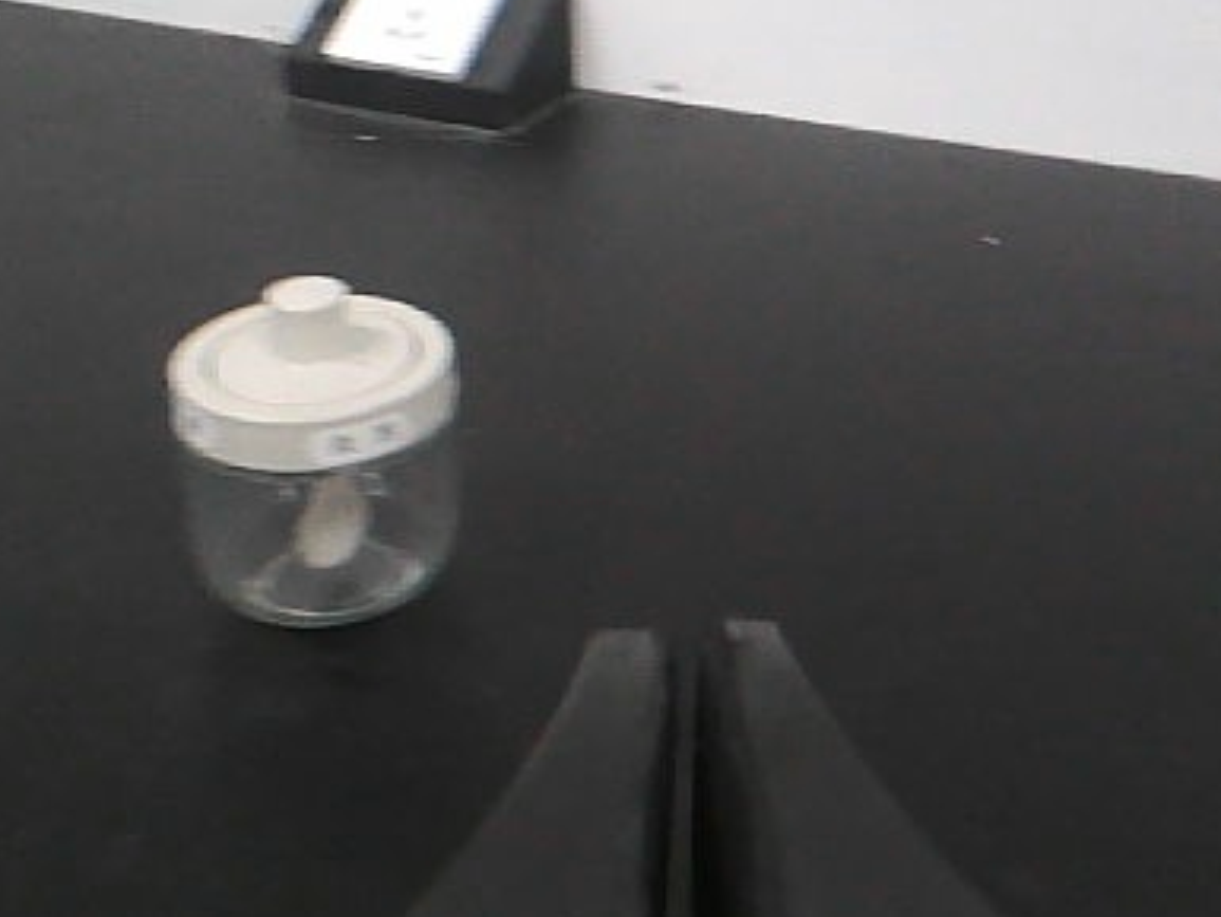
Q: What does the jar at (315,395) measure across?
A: about 7.6 centimetres
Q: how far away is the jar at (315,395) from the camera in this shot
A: about 43.8 centimetres
